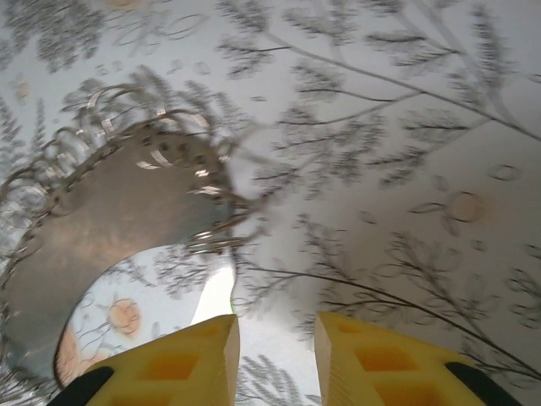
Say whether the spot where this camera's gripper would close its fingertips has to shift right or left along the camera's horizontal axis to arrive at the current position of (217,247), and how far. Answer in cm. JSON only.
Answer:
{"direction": "left", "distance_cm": 2.3}

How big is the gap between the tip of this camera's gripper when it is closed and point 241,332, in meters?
0.04

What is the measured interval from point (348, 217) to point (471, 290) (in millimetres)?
41

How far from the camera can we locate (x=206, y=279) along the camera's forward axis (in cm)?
13.3

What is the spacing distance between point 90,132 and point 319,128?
0.11 m

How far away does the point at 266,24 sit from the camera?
121mm

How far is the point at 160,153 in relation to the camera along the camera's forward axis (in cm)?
14.0

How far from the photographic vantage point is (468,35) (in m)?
0.10

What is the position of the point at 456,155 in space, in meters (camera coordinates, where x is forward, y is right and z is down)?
(0.097, 0.054, -0.014)

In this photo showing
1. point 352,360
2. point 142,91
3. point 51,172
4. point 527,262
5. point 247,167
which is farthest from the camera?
point 51,172

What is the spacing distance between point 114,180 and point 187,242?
48 mm

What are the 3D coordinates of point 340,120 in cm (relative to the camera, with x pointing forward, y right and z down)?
(11.0, 2.3, -2.7)

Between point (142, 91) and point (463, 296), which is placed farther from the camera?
point (142, 91)

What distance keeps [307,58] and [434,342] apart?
10.1 centimetres

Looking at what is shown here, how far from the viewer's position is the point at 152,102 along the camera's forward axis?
0.469 ft

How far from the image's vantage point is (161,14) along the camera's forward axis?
0.460ft

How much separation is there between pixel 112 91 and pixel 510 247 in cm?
16.7

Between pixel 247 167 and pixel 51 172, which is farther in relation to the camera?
pixel 51 172

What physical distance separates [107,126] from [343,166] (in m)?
0.11

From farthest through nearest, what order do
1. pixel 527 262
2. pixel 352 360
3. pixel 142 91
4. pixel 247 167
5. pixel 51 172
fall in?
pixel 51 172 → pixel 142 91 → pixel 247 167 → pixel 527 262 → pixel 352 360

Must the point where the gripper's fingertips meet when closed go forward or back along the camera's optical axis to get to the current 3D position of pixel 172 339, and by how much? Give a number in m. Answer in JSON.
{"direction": "back", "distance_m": 0.019}

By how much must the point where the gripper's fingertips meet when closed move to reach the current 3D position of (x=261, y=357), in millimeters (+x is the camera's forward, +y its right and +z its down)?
(30, -5, 22)

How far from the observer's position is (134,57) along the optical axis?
14.7 centimetres

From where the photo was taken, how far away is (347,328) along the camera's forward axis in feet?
0.26

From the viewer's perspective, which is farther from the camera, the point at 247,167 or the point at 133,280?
the point at 133,280

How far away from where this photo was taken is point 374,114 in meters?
0.11

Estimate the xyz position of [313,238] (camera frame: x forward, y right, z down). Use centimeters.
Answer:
(11.5, 1.4, 1.3)
